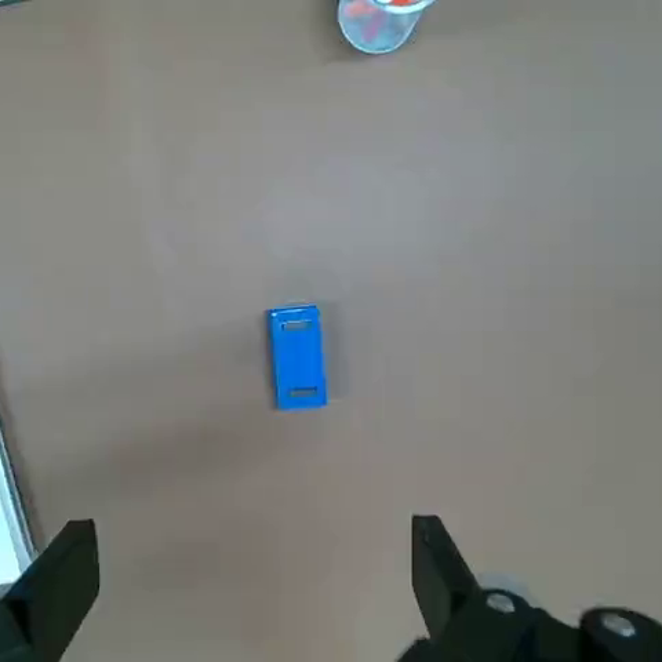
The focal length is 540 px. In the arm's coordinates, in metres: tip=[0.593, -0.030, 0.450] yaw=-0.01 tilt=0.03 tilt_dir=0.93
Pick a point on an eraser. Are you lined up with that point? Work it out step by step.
Eraser: pixel (297, 359)
Going straight down, the gripper lands at: (274, 351)
Error right in the picture ≈ 0.024 m
Error up in the picture ≈ -0.009 m
Picture right, in the arm's axes = (cos(yaw), sin(yaw)) = (cos(-0.01), sin(-0.01)) = (1.000, -0.010)
Picture up, in the arm's axes = (-sin(yaw), cos(yaw)) = (0.010, 1.000)
Move = error right × picture right + error up × picture up = 0.024 × (1.000, -0.010) + (-0.009) × (0.010, 1.000) = (0.024, -0.009) m
Goal = tip + move = (0.593, -0.030) + (0.024, -0.009) = (0.617, -0.039) m
Distance to move = √(0.024² + (-0.009)²) = 0.026 m
Lined up (within 0.02 m)? 0.026 ≥ 0.02, so no
